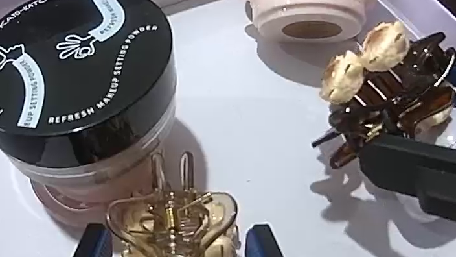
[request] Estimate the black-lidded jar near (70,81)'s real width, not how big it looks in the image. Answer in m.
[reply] 0.059
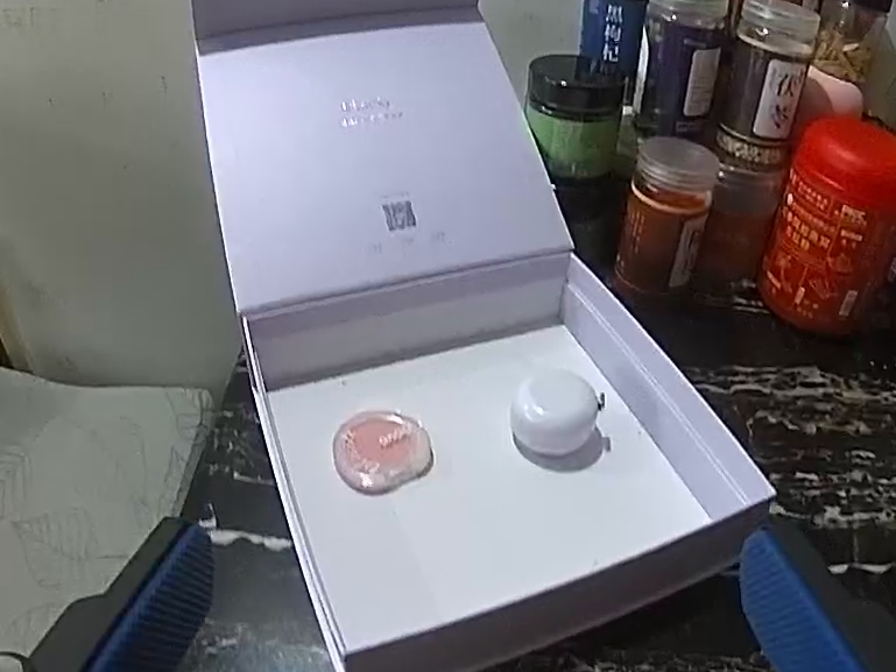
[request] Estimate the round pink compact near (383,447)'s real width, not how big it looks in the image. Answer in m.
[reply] 0.056
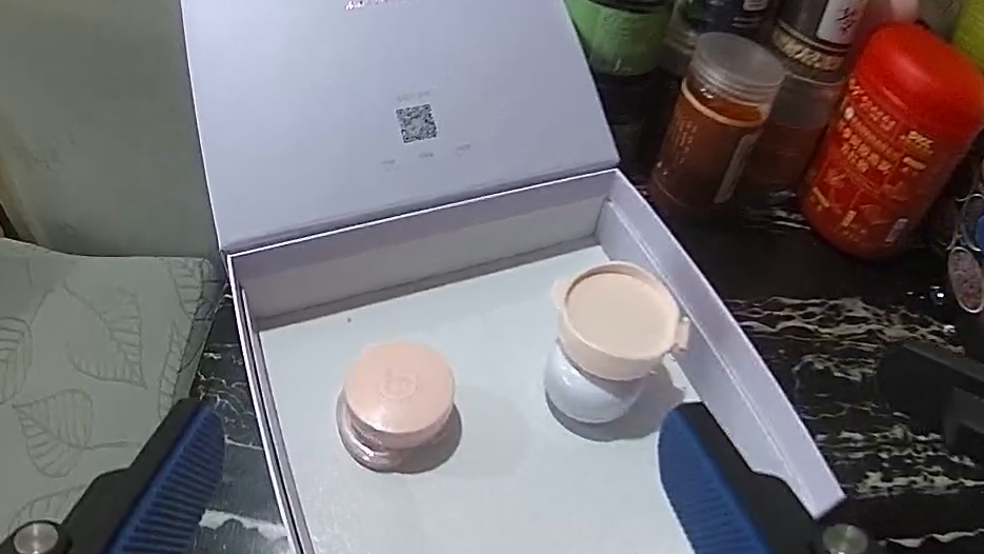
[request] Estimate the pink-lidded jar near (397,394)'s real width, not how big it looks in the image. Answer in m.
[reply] 0.054
